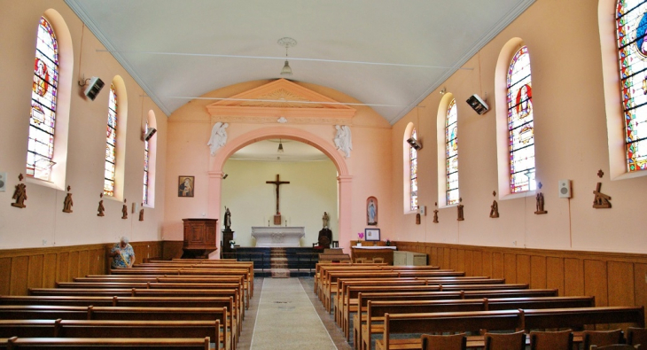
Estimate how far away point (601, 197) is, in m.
6.20
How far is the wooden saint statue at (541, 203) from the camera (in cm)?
752.3
